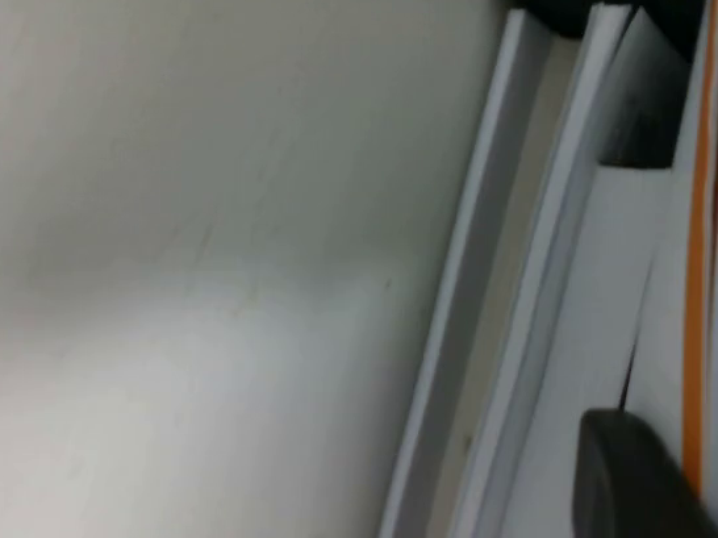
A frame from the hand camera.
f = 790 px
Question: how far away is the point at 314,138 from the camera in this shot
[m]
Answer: 0.127 metres.

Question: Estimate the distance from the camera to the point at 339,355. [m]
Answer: 0.146 metres.

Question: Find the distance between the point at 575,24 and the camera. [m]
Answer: 0.146 metres.

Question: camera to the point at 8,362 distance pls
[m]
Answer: 0.091 metres.

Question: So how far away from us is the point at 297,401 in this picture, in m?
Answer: 0.138 metres.

